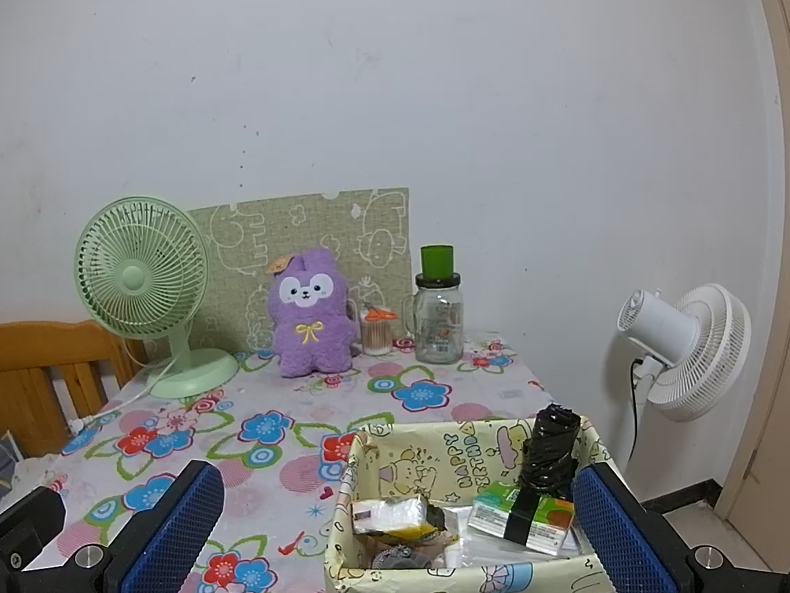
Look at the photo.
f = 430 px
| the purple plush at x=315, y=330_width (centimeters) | 12 |
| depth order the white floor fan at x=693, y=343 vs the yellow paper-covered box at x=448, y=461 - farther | white floor fan |
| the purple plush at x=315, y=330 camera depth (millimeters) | 661 |
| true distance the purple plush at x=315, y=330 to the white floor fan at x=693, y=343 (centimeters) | 69 |
